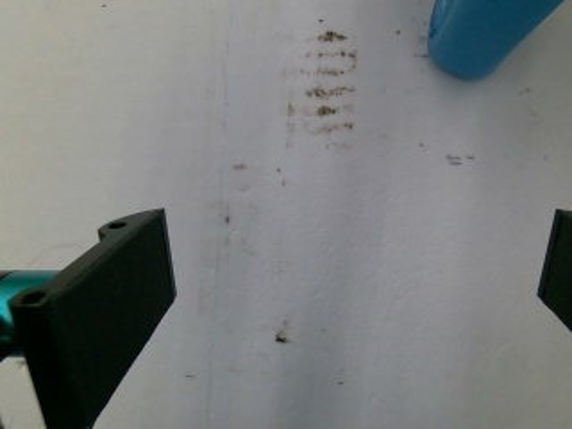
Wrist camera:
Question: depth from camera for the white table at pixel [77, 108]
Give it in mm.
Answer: 247 millimeters

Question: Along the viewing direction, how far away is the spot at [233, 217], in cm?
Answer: 23.2 centimeters

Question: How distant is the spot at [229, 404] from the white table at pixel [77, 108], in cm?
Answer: 19.9 centimeters

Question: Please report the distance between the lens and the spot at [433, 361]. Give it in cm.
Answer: 21.5 centimeters

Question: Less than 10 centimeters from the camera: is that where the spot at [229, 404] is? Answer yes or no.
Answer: no

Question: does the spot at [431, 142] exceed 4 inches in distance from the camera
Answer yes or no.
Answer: yes

